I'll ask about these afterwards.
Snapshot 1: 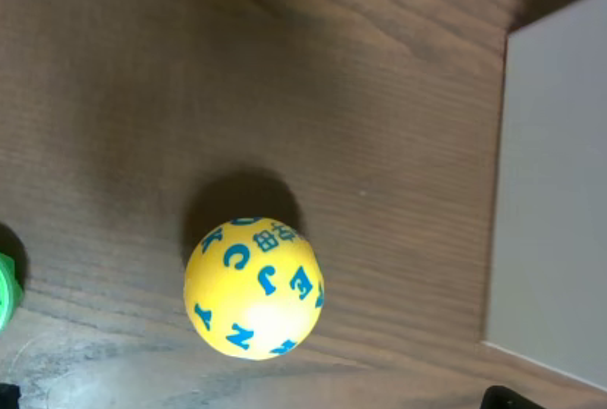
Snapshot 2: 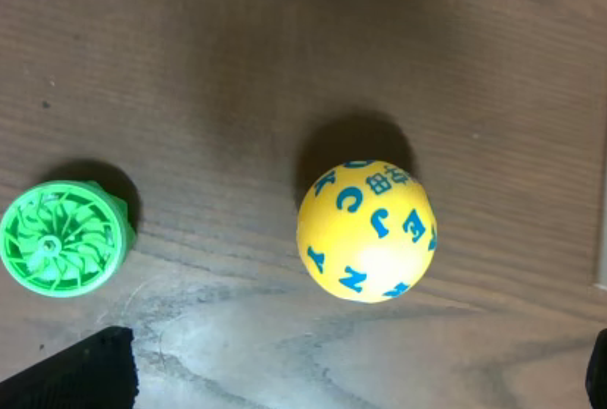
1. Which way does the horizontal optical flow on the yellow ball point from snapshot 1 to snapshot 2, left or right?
Right
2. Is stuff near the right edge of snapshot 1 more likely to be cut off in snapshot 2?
Yes
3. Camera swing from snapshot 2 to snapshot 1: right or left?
Right
